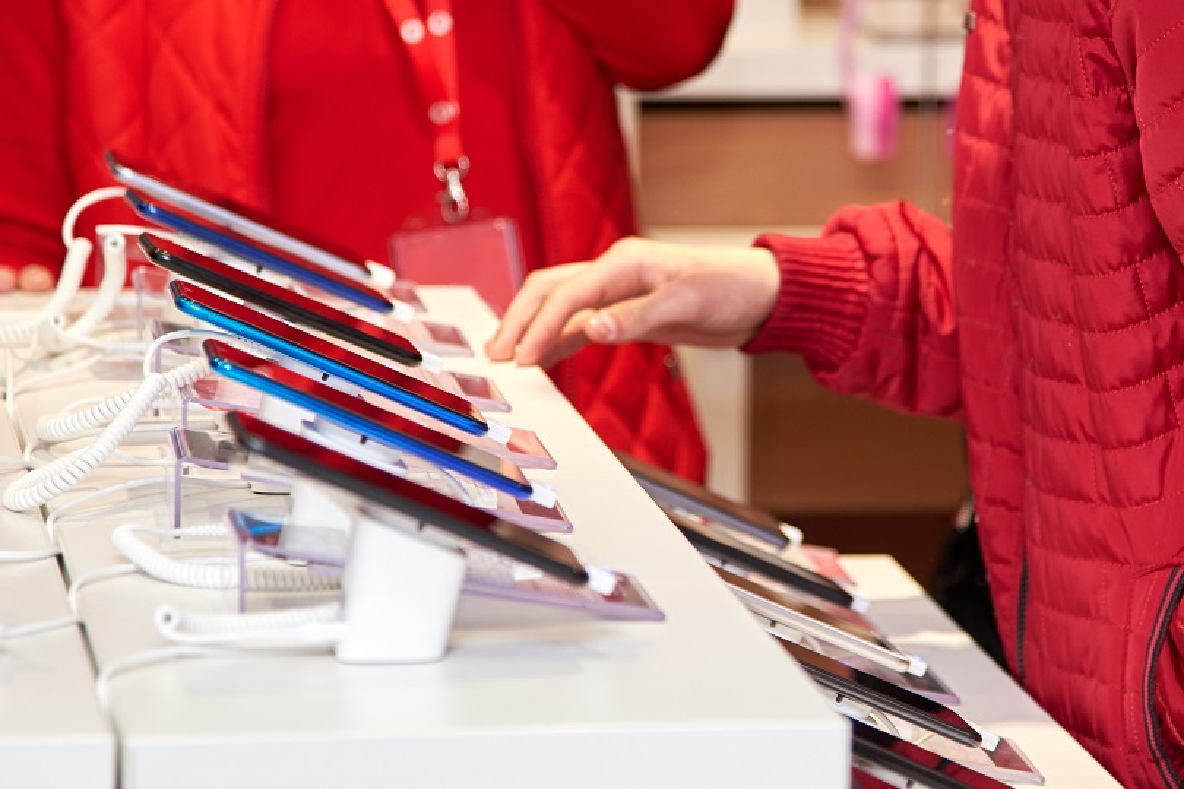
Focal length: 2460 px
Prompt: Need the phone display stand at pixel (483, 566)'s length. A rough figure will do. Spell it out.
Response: One hundred seventy-four millimetres.

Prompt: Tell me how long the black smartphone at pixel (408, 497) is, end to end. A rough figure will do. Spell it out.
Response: One hundred forty-seven millimetres.

